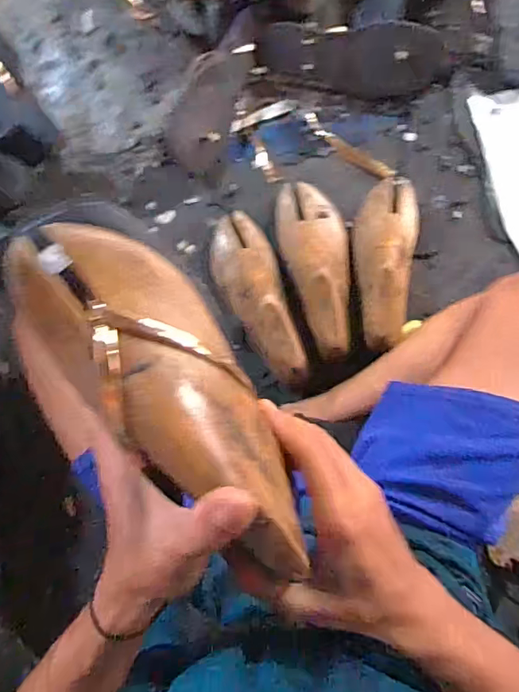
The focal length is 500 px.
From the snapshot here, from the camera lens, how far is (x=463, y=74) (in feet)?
2.159

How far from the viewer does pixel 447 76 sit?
0.658 m

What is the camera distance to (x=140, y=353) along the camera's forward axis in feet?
0.787

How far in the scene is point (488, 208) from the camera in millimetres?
642

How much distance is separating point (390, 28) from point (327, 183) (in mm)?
216

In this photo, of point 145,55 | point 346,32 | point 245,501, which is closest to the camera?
point 245,501

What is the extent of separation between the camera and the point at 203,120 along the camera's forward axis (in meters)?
0.665

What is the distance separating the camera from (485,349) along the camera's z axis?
0.534 meters

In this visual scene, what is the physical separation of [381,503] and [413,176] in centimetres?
48.9

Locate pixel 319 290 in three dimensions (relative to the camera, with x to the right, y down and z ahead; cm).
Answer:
(7.2, -6.6, 58.9)

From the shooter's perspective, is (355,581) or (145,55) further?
(145,55)

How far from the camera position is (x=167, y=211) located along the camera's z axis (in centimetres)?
69.6

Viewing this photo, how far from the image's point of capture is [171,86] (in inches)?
28.45

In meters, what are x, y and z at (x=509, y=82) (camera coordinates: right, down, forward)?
(0.334, -0.354, 0.652)

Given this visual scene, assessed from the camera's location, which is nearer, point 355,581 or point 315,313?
point 355,581

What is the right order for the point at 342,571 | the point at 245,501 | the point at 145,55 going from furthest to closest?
the point at 145,55
the point at 342,571
the point at 245,501

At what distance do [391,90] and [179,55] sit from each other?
0.312 m

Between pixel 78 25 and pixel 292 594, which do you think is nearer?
pixel 292 594

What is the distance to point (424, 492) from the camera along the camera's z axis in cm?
48.9

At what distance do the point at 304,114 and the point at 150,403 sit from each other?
0.589 metres

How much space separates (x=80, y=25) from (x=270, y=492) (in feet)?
2.599

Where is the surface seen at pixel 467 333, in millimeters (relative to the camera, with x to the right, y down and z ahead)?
(234, -14, 552)

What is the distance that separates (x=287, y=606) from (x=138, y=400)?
0.521 feet
